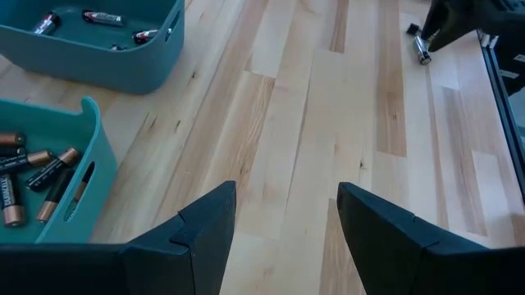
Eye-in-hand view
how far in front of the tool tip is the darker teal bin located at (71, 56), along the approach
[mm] 176 mm in the pointing direction.
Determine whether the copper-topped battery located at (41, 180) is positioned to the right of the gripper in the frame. No
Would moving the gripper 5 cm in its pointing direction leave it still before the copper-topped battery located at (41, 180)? Yes
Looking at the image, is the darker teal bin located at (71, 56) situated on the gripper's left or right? I'm going with left.
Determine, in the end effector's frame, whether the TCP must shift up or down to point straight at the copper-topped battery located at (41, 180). Move down.
